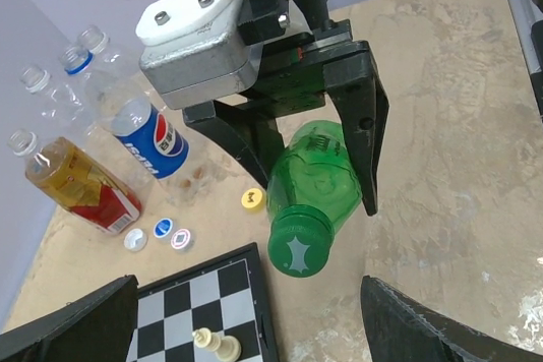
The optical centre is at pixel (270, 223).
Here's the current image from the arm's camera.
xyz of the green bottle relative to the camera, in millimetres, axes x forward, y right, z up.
(213, 24, 18)
